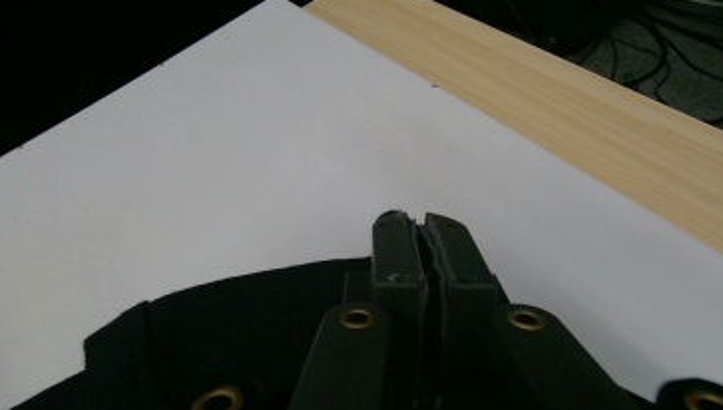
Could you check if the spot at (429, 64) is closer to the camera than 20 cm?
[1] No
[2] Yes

1

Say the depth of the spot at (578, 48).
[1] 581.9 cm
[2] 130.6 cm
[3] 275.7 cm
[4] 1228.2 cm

2

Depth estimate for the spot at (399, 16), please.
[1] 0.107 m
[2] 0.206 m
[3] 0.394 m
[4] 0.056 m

3

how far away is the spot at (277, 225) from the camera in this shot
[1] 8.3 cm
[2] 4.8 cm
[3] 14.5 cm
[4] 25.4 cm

4

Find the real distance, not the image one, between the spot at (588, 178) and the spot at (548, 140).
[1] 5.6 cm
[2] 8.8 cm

1

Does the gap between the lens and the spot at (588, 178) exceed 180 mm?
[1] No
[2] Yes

2

